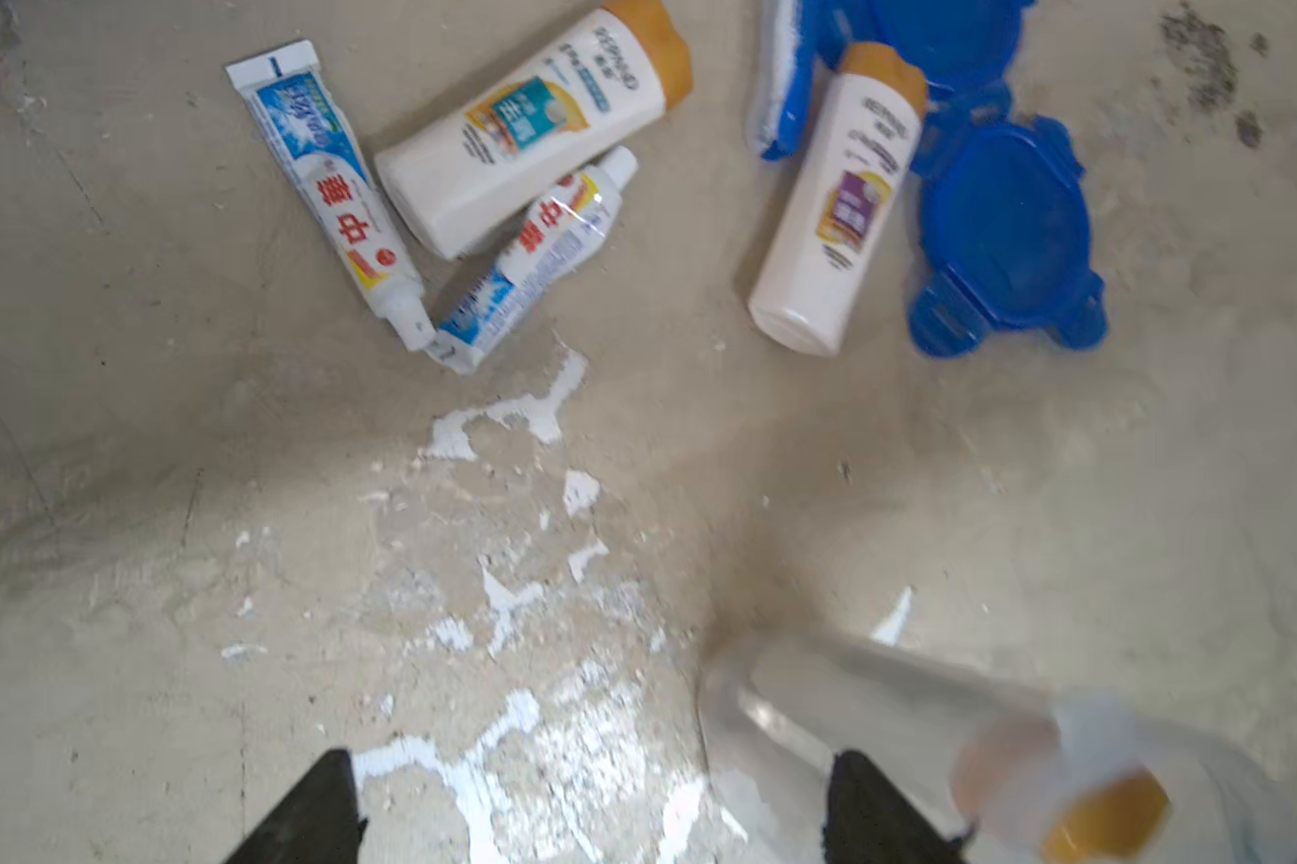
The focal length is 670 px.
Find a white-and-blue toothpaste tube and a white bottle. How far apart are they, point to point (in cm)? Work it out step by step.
White-and-blue toothpaste tube: at (279, 81), depth ≈ 22.1 cm
White bottle: at (865, 138), depth ≈ 25.4 cm
Difference across the image ≈ 20.9 cm
Depth difference = 25.4 − 22.1 = 3.3 cm
Distance = √(difference across the image² + depth difference²) = √(20.9² + 3.3²) = 21.2 cm
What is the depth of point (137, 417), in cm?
20.8
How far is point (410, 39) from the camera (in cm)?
24.2
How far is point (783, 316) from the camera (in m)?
0.242
